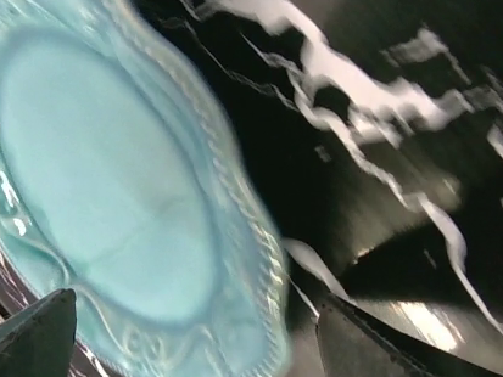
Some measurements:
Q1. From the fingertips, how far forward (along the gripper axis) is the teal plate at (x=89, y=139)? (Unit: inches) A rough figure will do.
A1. 3in

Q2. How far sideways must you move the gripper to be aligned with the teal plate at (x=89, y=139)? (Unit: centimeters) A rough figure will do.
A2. left by 4cm

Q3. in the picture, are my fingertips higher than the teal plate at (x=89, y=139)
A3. no

